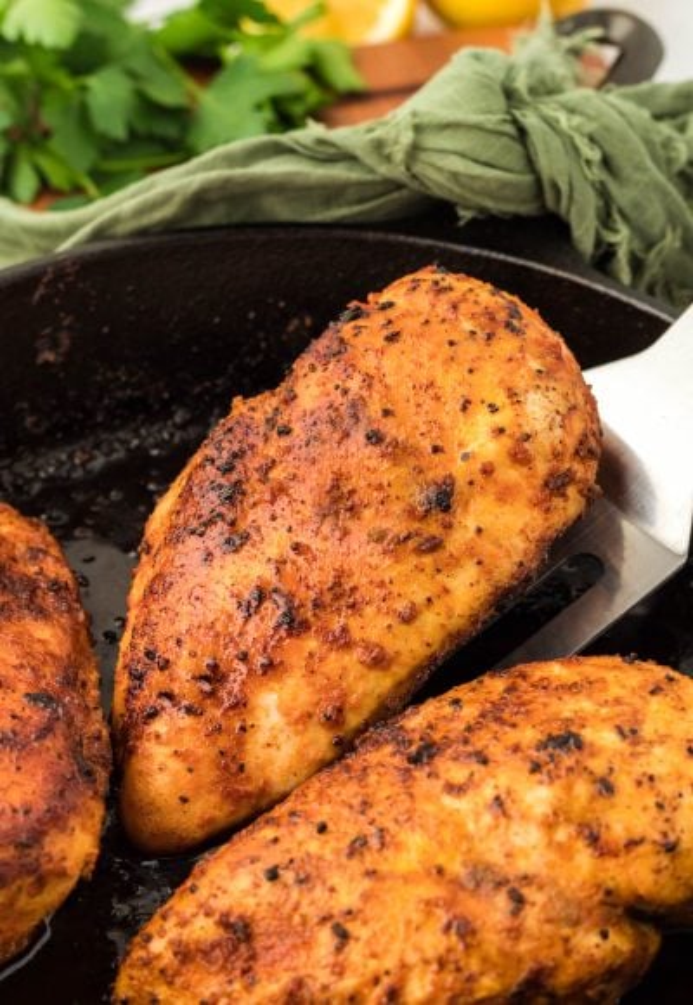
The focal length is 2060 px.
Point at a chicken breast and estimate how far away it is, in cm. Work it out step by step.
Pixel: (343, 544)
Opposite edges: (125, 820), (531, 311)
Apparent size = sqrt((531 - 125)^2 + (820 - 311)^2) = 651 px
True size: about 15.5 cm
Depth = focal length * true size / apparent size = 2060 * 15.5 / 651 = 49.0 cm
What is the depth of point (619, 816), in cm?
45.4
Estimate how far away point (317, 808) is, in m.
0.461
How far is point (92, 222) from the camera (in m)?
0.596
